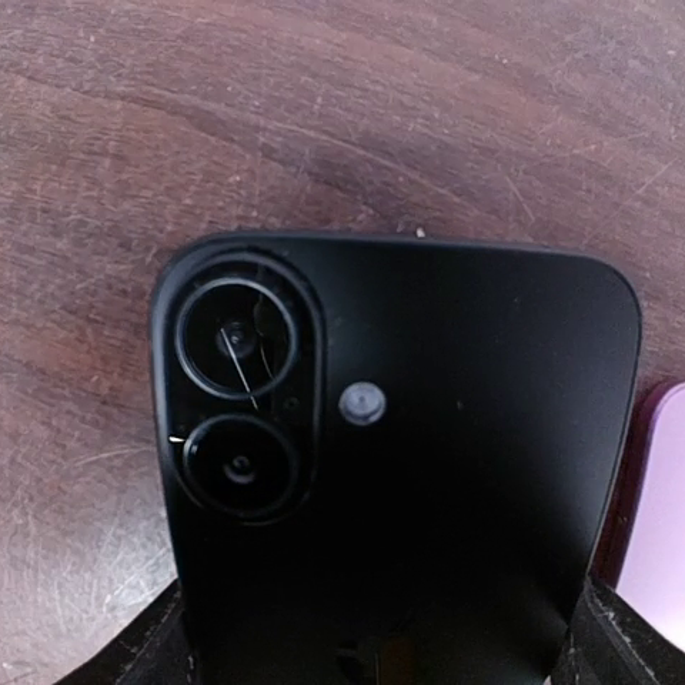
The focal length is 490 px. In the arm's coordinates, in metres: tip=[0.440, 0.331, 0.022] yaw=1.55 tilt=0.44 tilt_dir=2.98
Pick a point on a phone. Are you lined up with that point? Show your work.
Phone: pixel (397, 428)
Going straight down, the gripper lands at: (382, 598)
Offset right in the image ~ 0.001 m
Offset up in the image ~ 0.042 m
Image right, in the arm's axes = (cos(yaw), sin(yaw)) = (cos(1.55), sin(1.55)) = (0.021, 1.000)
Image up, in the arm's axes = (-sin(yaw), cos(yaw)) = (-1.000, 0.021)
Move = offset right * image right + offset up * image up = 0.001 * (0.021, 1.000) + 0.042 * (-1.000, 0.021) = (-0.042, 0.002) m
Target = tip + move = (0.440, 0.331) + (-0.042, 0.002) = (0.398, 0.333) m
Length of the move = sqrt((-0.042)**2 + 0.002**2) = 0.042 m
Lined up (within 0.02 m)? 0.042 >= 0.02, so no
